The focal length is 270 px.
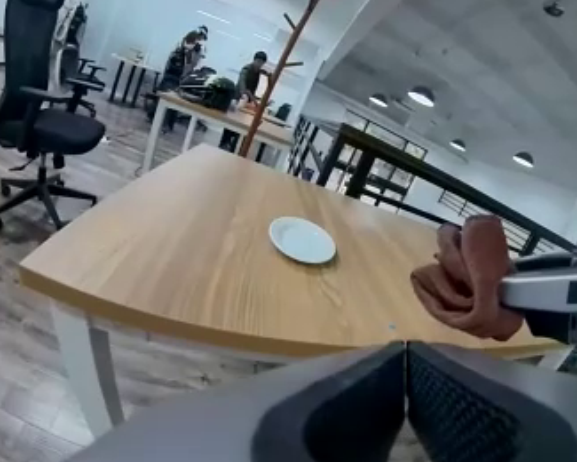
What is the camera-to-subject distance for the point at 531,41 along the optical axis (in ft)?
6.318

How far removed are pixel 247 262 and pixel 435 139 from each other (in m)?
5.740

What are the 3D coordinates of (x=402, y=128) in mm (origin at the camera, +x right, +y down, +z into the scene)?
(2251, -2167, 5001)

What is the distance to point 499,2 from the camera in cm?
175.7

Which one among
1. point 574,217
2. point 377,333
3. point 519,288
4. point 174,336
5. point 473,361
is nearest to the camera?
point 473,361

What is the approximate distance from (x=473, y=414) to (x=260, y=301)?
0.964 feet

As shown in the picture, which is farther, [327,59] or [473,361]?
[327,59]

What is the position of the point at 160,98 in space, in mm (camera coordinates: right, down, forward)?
(-893, -827, 1739)

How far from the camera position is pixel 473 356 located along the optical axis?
7.9 cm

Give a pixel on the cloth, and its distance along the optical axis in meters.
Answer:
[469, 281], 0.150 meters

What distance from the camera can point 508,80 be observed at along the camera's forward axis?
116.99 inches

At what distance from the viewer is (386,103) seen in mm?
4847

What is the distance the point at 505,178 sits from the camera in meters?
4.369

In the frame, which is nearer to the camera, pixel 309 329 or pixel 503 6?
pixel 309 329

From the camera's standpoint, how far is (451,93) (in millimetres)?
4345

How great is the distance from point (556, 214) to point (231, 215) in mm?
6009

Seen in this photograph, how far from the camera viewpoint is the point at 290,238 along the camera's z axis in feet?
1.690

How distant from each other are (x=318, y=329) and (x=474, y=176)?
615.0cm
